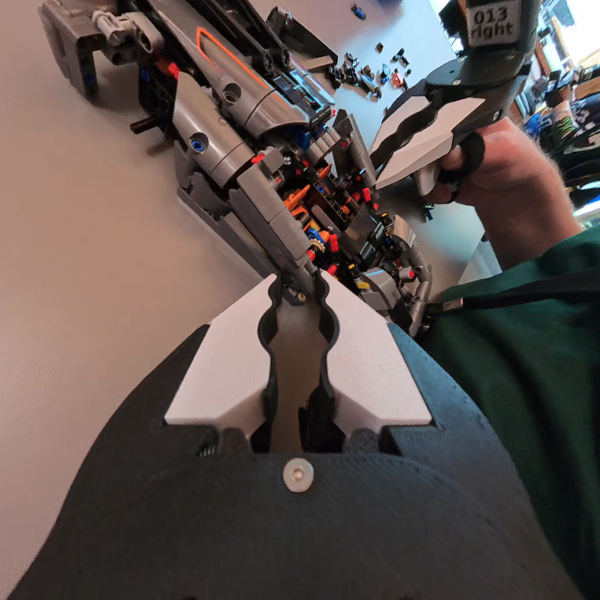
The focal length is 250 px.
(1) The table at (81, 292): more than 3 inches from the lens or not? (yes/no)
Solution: Yes
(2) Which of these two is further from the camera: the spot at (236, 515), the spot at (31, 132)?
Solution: The spot at (31, 132)
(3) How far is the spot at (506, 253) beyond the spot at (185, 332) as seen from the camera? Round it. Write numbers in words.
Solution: Seven inches
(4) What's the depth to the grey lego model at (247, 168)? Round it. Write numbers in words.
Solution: Five inches
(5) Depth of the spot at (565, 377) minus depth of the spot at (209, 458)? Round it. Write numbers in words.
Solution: Three inches
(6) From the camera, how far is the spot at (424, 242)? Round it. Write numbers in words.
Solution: Twelve inches
